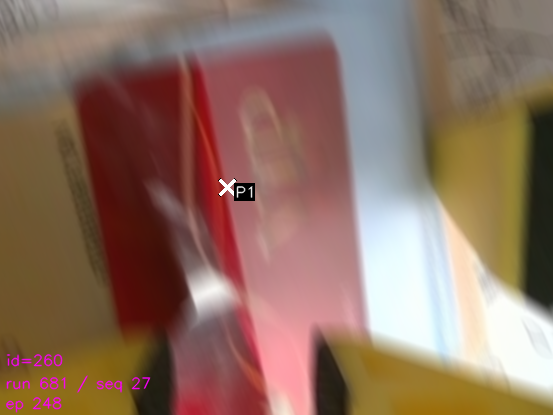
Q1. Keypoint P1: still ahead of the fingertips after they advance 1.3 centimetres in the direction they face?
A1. yes

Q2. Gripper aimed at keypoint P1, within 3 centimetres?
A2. yes

